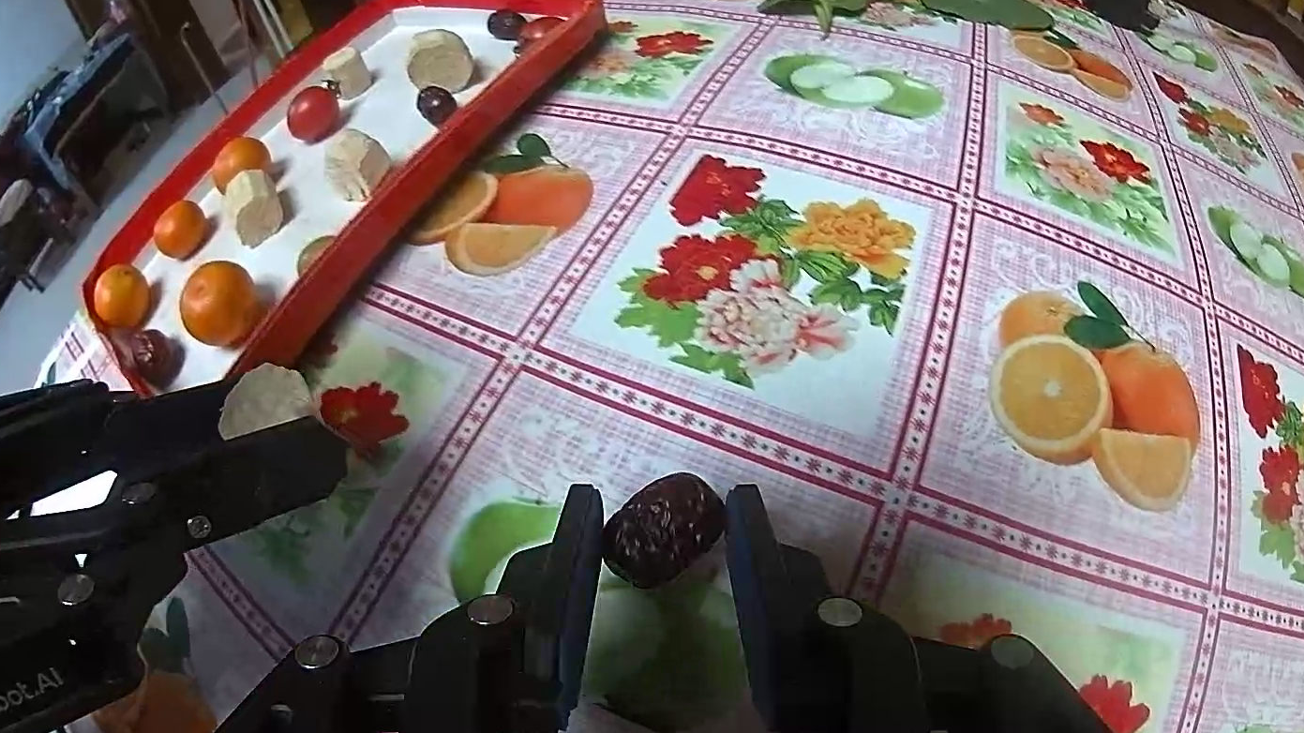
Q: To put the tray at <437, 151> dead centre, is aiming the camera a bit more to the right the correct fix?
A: No.
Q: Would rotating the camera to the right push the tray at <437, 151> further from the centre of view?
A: Yes.
